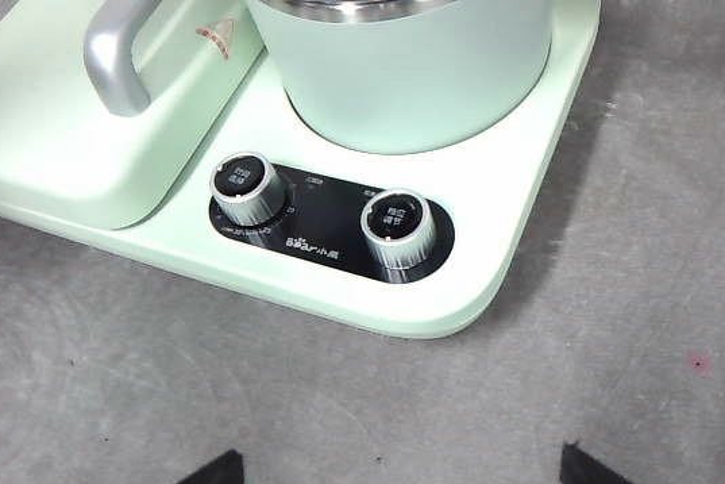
Which side should I shove the lid at (x=53, y=148) from, left or right, so it slides out of the frame across the more distant side edge?
Options: right | left
left

If arms enter from the left and right edges of the photo and the nearer arm always does the grasp, should the left arm take the side handle at (x=115, y=26)?
Options: no | yes
yes

